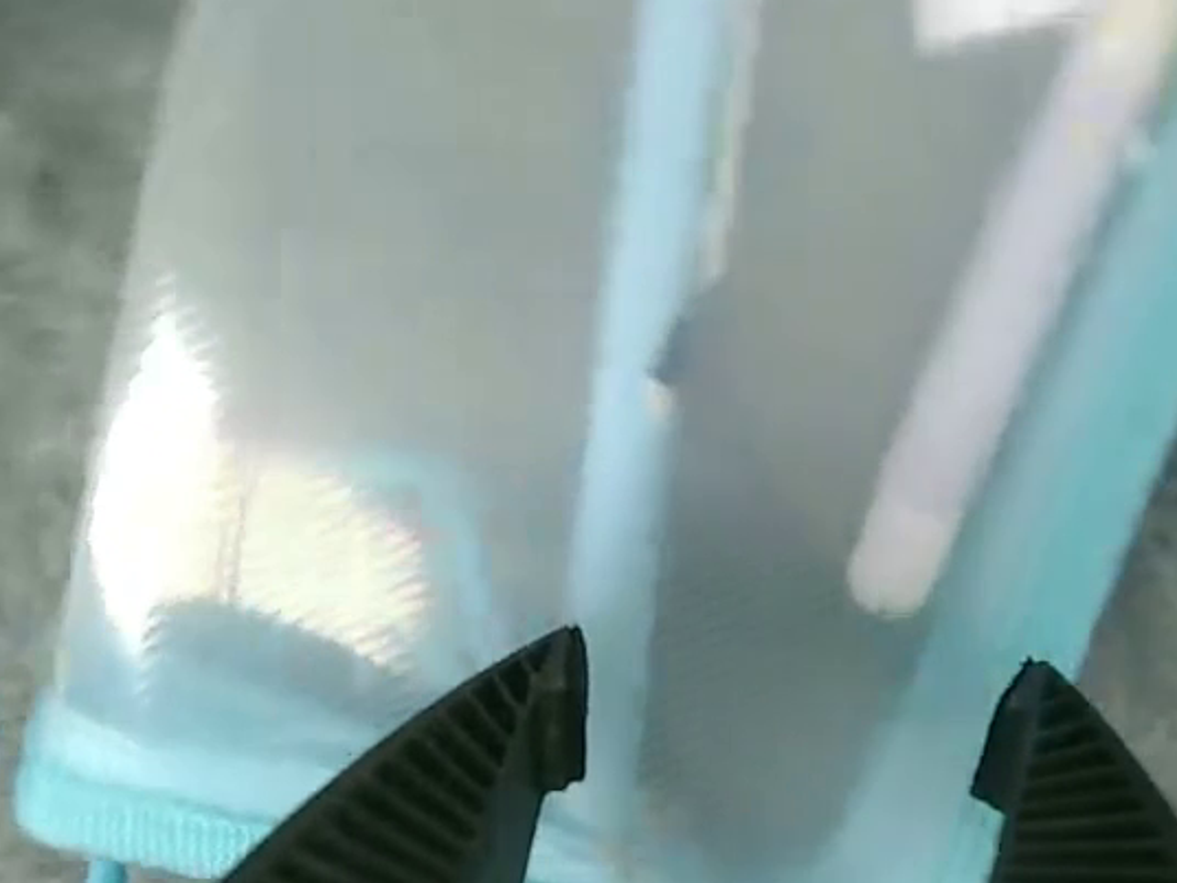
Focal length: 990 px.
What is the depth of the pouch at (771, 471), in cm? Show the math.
Actual size ≈ 14.6 cm
Edges: (106, 387), (1139, 518)
Apparent size = sqrt((1139 - 106)^2 + (518 - 387)^2) = 1041 px
Depth = focal length * actual size / apparent size = 990 * 14.6 / 1041 = 13.9 cm
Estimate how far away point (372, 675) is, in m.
0.15
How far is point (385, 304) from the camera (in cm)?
13.3
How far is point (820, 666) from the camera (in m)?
0.15
